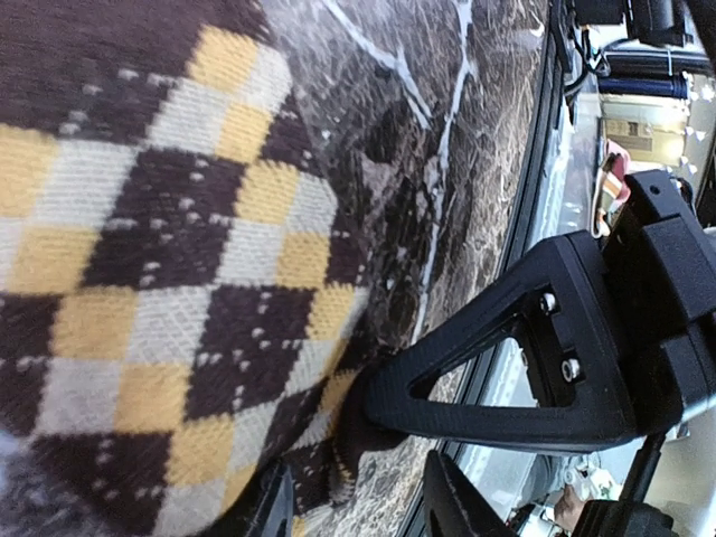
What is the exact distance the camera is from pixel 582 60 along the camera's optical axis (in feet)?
1.069

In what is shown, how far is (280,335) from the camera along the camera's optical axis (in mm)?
79

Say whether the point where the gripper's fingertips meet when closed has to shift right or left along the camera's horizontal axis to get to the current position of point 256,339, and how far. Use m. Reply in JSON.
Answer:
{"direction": "left", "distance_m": 0.021}

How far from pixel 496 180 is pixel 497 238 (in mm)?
34

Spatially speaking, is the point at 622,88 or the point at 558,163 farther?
the point at 622,88

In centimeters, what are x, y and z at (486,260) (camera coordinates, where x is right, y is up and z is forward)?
(7.3, 0.5, 19.5)

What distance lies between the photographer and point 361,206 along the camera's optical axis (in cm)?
11.1

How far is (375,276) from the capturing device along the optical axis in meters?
0.121

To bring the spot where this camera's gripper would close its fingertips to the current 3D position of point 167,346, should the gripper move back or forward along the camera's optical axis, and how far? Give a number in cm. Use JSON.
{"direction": "back", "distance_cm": 3.4}

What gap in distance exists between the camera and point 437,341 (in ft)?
0.363

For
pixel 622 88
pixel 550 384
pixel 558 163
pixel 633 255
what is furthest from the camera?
pixel 622 88

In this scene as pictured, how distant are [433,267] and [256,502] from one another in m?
0.109

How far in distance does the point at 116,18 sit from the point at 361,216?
8.3 cm

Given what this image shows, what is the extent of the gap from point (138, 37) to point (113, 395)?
56 mm

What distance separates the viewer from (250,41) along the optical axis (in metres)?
0.062

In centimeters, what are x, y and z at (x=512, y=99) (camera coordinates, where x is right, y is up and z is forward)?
(9.9, 10.3, 20.1)

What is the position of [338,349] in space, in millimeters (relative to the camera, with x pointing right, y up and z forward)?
(-3, -21, 100)

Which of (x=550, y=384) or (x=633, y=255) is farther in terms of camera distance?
(x=550, y=384)

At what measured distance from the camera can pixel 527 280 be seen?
10.6cm

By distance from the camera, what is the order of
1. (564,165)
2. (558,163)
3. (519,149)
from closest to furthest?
(519,149), (558,163), (564,165)

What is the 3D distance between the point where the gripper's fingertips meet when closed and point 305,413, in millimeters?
22

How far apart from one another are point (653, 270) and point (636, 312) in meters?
0.015

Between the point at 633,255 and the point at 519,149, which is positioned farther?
the point at 519,149

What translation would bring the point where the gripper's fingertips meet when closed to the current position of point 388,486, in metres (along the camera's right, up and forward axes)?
(0.016, -0.044, 0.063)

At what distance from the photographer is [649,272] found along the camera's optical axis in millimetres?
72

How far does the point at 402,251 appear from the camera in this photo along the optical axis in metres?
0.131

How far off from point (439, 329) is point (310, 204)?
5.7cm
